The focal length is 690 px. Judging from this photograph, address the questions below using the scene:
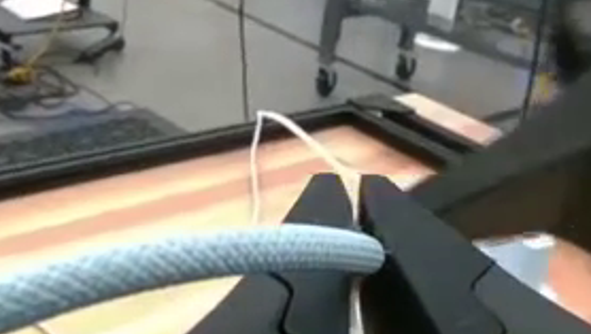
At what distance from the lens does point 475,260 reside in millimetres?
76

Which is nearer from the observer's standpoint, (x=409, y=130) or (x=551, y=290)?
(x=551, y=290)

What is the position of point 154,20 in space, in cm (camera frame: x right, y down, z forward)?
(-75.7, -78.6, 362.1)

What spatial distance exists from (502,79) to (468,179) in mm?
3452

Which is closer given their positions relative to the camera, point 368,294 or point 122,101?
point 368,294

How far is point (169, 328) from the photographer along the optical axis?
46.3cm

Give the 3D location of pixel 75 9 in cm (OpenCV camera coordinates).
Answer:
(-101.5, -72.5, 310.8)

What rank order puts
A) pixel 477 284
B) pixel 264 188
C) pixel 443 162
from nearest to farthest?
pixel 477 284 → pixel 264 188 → pixel 443 162

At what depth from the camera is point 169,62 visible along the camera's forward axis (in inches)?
121.43

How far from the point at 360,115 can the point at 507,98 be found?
254.2 centimetres

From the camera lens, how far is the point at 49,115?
2.426 metres

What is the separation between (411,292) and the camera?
0.238 feet

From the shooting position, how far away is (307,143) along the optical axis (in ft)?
2.472

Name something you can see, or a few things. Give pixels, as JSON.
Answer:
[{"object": "pale blue-white USB cable", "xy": [94, 284]}]

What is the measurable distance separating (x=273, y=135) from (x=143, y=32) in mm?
2823

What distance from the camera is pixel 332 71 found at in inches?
121.35

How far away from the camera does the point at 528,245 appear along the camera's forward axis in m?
0.465
